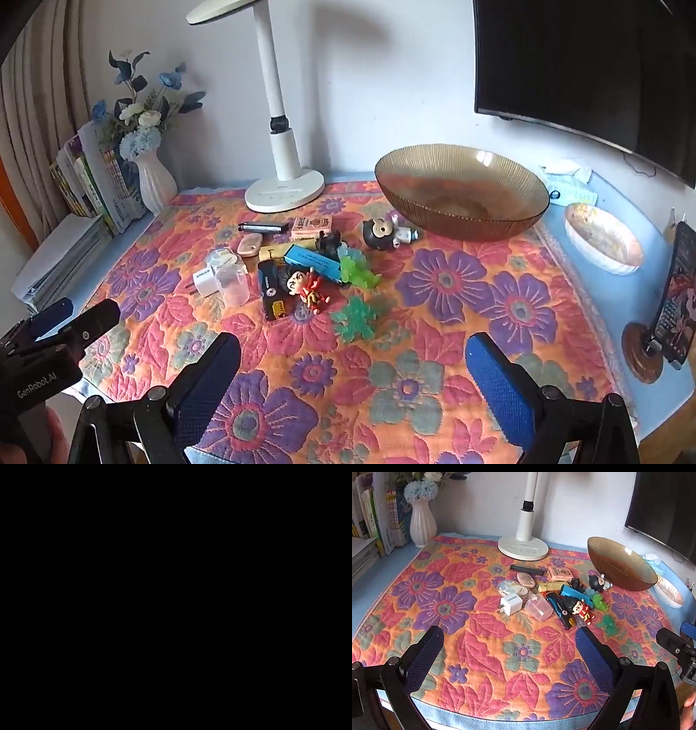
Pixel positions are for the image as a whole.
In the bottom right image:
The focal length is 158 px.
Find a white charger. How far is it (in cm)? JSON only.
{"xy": [511, 601], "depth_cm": 26.5}
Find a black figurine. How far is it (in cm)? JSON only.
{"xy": [599, 582], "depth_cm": 33.4}
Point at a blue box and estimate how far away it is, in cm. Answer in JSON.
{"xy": [574, 593], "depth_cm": 31.0}
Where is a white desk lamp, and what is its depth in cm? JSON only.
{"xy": [523, 546], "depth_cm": 46.7}
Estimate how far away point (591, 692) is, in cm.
16.0
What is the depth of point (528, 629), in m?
0.25
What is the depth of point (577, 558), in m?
0.48
